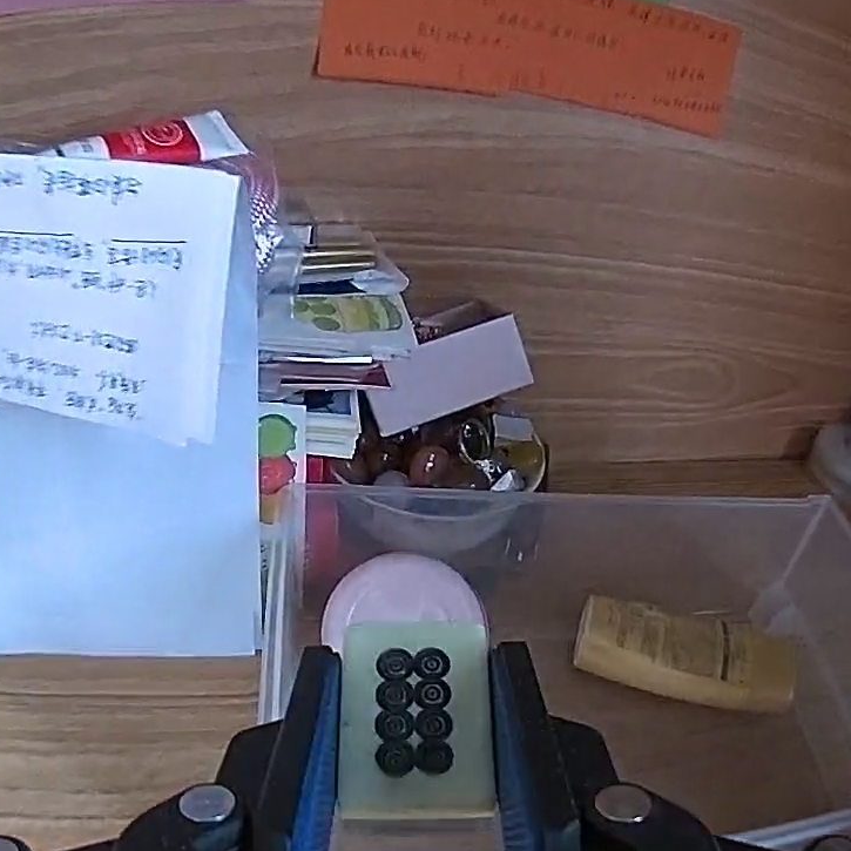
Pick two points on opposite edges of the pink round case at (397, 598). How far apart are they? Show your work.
Real span ~ 5.5 cm
Edges: (324, 609), (471, 588)
Span in the image = sqrt((471 - 324)**2 + (609 - 588)**2) = 148 px
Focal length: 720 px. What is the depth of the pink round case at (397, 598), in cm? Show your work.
Distance from the camera = focal length * real span / span in the image = 720 * 5.5 / 148 = 26.8 cm
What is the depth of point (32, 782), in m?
0.233
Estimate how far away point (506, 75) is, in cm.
29.3
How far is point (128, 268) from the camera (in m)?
0.152
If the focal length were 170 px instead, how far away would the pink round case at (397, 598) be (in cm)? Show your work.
Distance from the camera = focal length * real span / span in the image = 170 * 5.5 / 148 = 6.3 cm
